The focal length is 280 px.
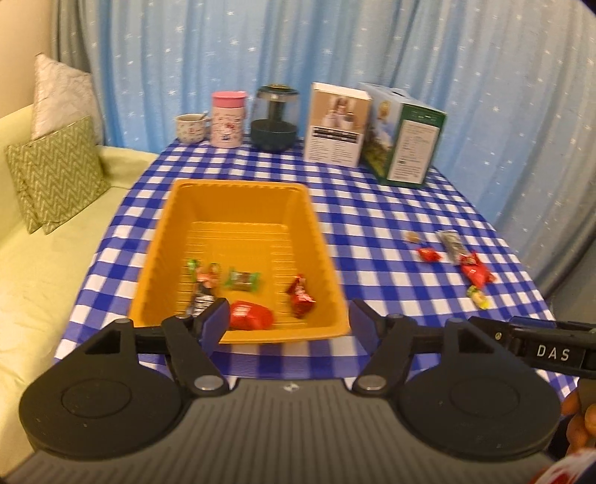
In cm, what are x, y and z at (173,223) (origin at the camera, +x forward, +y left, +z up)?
(35.5, 16.0, 1.6)

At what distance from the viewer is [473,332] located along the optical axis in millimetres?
75

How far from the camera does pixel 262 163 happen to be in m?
0.63

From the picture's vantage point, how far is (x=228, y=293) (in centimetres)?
34.1

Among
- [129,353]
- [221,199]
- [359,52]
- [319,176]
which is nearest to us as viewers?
[129,353]

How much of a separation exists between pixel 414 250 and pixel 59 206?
1192 mm

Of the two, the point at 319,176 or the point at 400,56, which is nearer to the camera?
the point at 319,176

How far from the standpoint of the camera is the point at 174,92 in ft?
2.98

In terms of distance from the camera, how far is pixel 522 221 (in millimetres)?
878

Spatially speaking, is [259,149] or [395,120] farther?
[259,149]

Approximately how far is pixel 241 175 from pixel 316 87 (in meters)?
0.27

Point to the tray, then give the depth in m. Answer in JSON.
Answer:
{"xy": [175, 238], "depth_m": 0.354}

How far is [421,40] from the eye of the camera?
0.63m

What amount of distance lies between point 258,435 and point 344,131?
0.66 m

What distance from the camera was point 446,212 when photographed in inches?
22.32

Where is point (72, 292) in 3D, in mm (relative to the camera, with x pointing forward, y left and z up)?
(641, 665, -174)

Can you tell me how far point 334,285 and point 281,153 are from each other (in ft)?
1.56

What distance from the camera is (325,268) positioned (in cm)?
31.2
